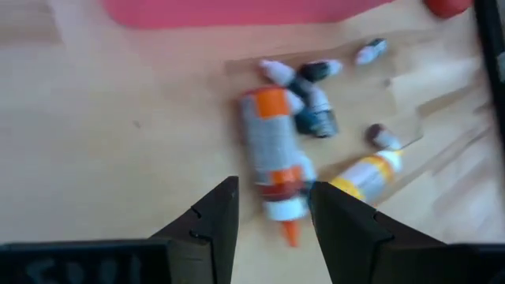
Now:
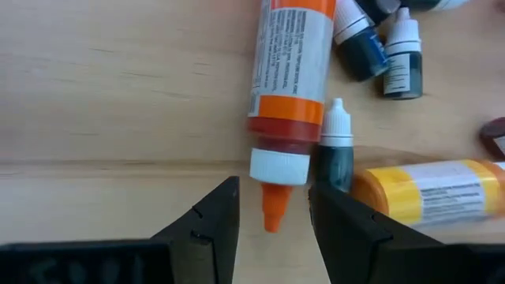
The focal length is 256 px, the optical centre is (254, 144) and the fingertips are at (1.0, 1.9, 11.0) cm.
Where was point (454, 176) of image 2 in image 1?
[365, 171]
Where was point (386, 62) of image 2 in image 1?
[316, 121]
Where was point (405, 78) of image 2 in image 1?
[328, 126]
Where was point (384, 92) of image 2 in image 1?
[318, 135]
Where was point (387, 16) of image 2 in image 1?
[308, 93]
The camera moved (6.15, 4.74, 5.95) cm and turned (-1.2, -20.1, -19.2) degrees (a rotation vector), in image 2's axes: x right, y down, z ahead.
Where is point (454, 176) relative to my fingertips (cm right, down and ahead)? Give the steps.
Same point in image 1: (365, 171)
Lens distortion: small
With the camera's turn undone = (365, 171) rotated by (1.2, 20.1, 19.2) degrees = (474, 233)
Parallax in y = 233 - 176 = 57 px
Pixels from centre = 233 - 144 = 89 px
Depth = (focal length * move down - pixels from centre * move ahead) / parallax = (256 * 4.74 - 89 * 5.95) / 57 = (1213.44 - 529.55) / 57 = 683.89 / 57 = 12.0 cm
Right of the camera = (x - centre x) * depth / focal length = (454 - 254) * 12.0 / 256 = 9.4 cm
Down from the camera = (y - centre y) * depth / focal length = (176 - 144) * 12.0 / 256 = 1.5 cm
From the fingertips = (right, down, depth) - fingertips = (9.4, 1.5, 12.0) - (1.0, 1.9, 11.0) = (8.4, -0.4, 1.0) cm
Between the fingers? no
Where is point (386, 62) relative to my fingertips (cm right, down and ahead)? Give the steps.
Same point in image 1: (316, 121)
Lens distortion: small
With the camera's turn undone = (316, 121) rotated by (1.2, 20.1, 19.2) degrees = (429, 153)
Parallax in y = 153 - 62 = 91 px
Pixels from centre = 153 - 144 = 9 px
Depth = (focal length * move down - pixels from centre * move ahead) / parallax = (256 * 4.74 - 9 * 5.95) / 91 = (1213.44 - 53.55) / 91 = 1159.89 / 91 = 12.7 cm
Right of the camera = (x - centre x) * depth / focal length = (386 - 254) * 12.7 / 256 = 6.5 cm
Down from the camera = (y - centre y) * depth / focal length = (62 - 144) * 12.7 / 256 = -4.1 cm
From the fingertips = (right, down, depth) - fingertips = (6.5, -4.1, 12.7) - (1.0, 1.9, 11.0) = (5.5, -6.0, 1.7) cm
Between the fingers? no
